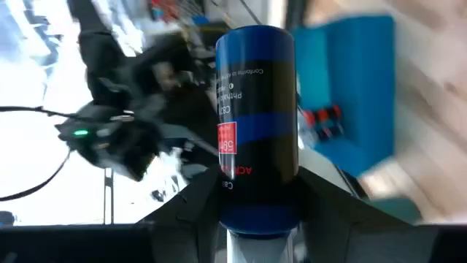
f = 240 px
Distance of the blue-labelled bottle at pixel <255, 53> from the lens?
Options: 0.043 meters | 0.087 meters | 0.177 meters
0.087 meters
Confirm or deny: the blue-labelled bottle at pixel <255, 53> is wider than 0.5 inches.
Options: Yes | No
Yes
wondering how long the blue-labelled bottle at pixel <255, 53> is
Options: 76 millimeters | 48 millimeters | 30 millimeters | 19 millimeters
76 millimeters
